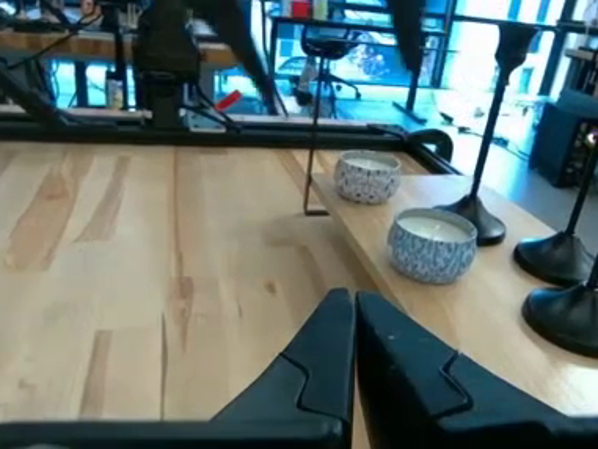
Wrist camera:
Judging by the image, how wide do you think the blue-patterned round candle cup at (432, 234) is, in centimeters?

Best guess: 5.8 centimeters.

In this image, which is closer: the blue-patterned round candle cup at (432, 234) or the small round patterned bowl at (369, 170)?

The closer one is the blue-patterned round candle cup.

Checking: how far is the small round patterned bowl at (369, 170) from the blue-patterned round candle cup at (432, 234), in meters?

The distance is about 0.116 meters.

